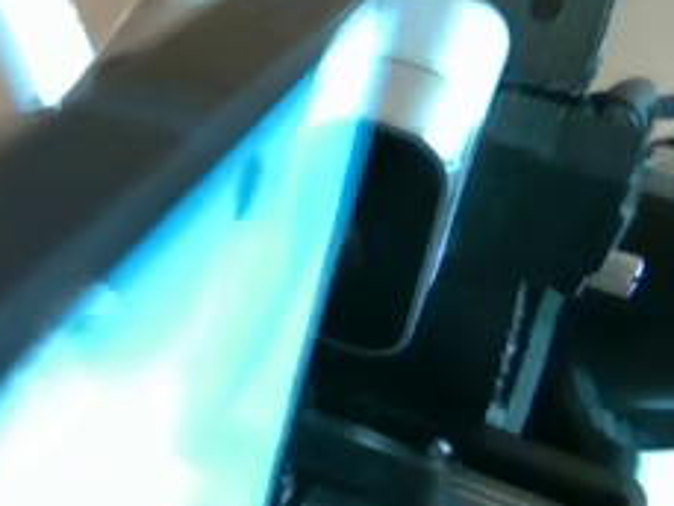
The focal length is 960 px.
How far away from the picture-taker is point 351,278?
0.399 ft

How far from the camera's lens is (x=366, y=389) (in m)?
0.154

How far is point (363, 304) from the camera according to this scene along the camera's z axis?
0.124 meters

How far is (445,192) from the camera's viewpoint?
0.363 feet

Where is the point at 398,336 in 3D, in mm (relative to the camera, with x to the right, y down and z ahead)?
(7, 11, 127)

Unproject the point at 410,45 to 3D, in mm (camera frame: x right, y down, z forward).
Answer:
(7, -23, 111)

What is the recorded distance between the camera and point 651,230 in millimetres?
194

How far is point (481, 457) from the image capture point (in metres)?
0.156

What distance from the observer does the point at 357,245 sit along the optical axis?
118 mm

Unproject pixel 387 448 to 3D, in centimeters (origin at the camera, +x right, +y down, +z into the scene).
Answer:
(0.7, 3.0, 15.0)

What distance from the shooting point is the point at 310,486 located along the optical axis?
0.457 feet

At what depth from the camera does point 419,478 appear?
14.7 cm
